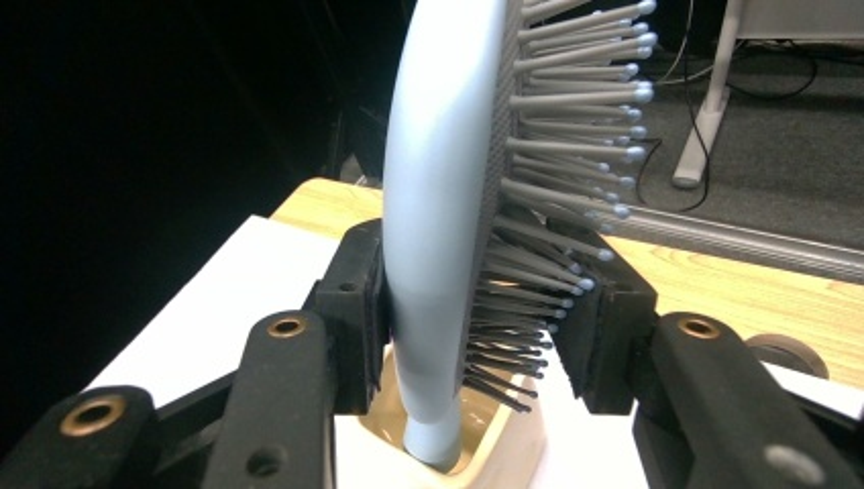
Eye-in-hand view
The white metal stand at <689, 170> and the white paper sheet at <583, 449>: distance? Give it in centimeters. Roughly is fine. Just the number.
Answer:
122
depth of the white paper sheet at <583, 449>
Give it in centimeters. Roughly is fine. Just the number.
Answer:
28
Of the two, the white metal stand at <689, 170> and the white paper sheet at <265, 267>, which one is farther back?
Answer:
white metal stand
